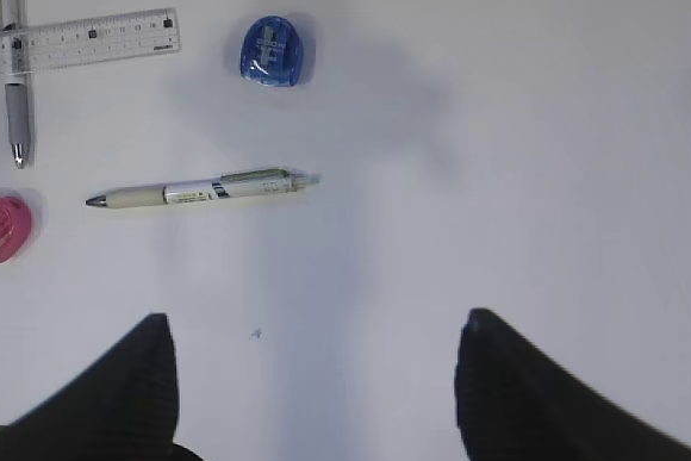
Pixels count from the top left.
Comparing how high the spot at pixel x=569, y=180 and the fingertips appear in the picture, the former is higher.
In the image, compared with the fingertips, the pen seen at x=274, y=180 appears higher.
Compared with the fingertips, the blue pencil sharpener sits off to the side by 1.9 cm to the left.
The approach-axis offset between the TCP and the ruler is 30.3 cm.
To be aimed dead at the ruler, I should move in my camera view up.
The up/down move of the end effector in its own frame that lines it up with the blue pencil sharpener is 1.3 cm up.
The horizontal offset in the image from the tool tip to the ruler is 14.4 cm to the left.
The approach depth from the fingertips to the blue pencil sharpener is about 26.3 cm.
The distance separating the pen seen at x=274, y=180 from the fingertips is 24.6 cm.
